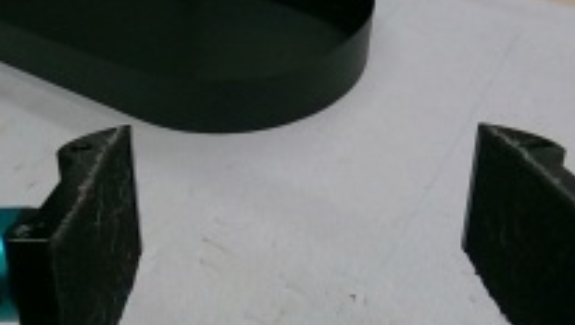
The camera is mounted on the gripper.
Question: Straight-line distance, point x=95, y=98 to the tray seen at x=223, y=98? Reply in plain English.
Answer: A string stretched from point x=95, y=98 to the tray seen at x=223, y=98 would measure 7.4 cm.

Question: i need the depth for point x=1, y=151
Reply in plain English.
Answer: The range from the camera to point x=1, y=151 is 27.1 cm.

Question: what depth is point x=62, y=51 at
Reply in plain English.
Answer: The camera sees point x=62, y=51 at a depth of 29.0 cm.

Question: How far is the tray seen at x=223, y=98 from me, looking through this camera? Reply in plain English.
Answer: The distance from the camera to the tray seen at x=223, y=98 is 26.8 cm.

